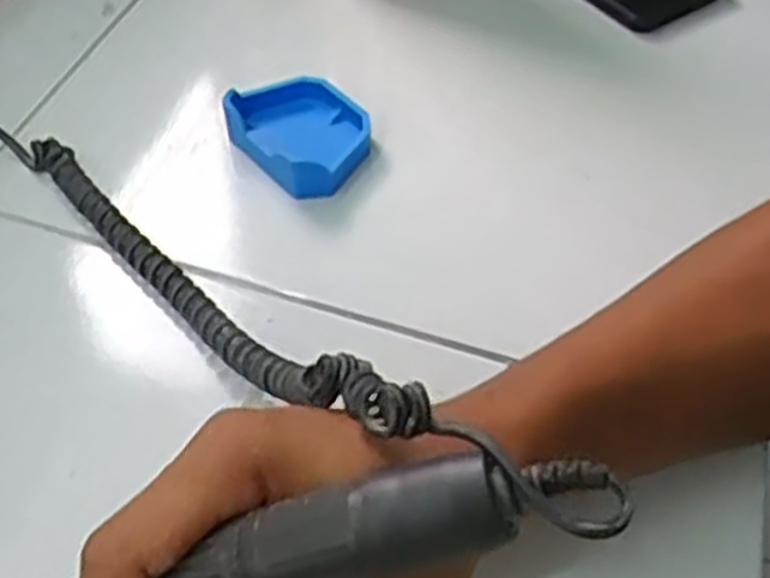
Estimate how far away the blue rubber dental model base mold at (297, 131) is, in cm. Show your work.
Opposite edges: (230, 138), (372, 138)
Actual size ≈ 7.6 cm
Size in pixels = 372 − 230 = 142 px
Focal length ≈ 920 px
Depth = focal length × actual size ÷ size in pixels = 920 × 7.6 ÷ 142 = 49.2 cm
